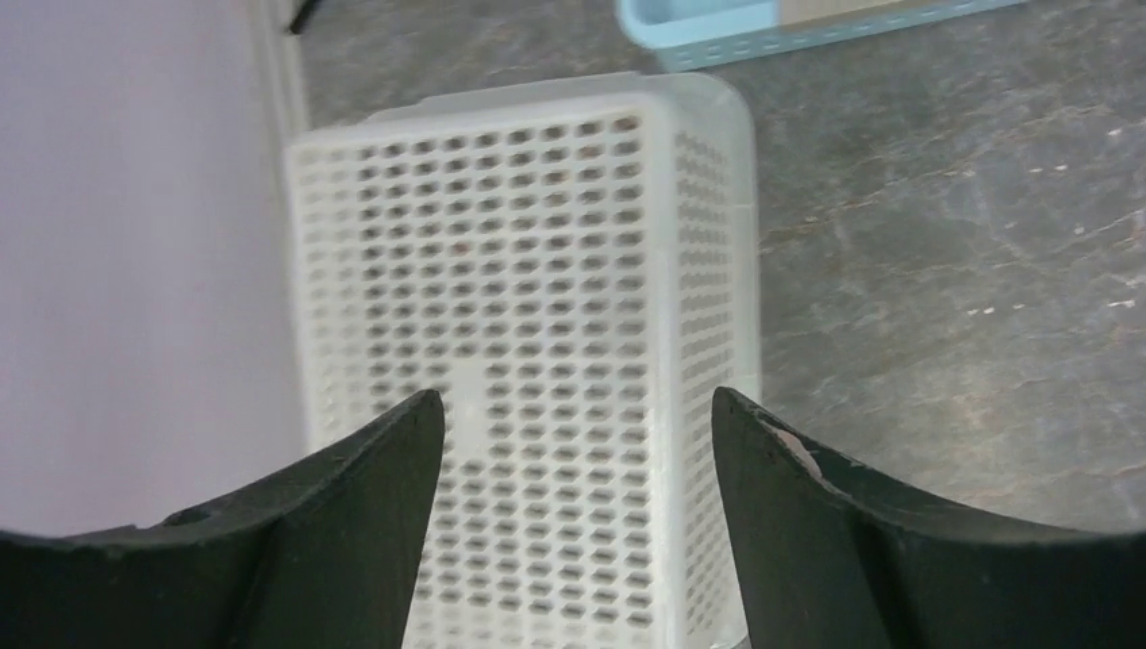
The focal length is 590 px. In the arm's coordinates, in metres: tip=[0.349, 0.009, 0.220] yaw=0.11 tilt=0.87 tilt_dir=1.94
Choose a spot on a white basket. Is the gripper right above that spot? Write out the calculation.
White basket: pixel (527, 215)
Going straight down, the gripper lands at: (649, 357)
Gap right in the image ≈ -0.053 m
Gap up in the image ≈ 0.062 m
Image right, in the arm's axes = (cos(yaw), sin(yaw)) = (cos(0.11), sin(0.11)) = (0.994, 0.110)
Image up, in the arm's axes = (-sin(yaw), cos(yaw)) = (-0.110, 0.994)
Move = gap right × image right + gap up × image up = -0.053 × (0.994, 0.110) + 0.062 × (-0.110, 0.994) = (-0.060, 0.056) m
Goal = tip + move = (0.349, 0.009) + (-0.060, 0.056) = (0.289, 0.065) m
Distance to move = √((-0.060)² + 0.056²) = 0.082 m
Lined up (within 0.02 m)? 0.082 ≥ 0.02, so no
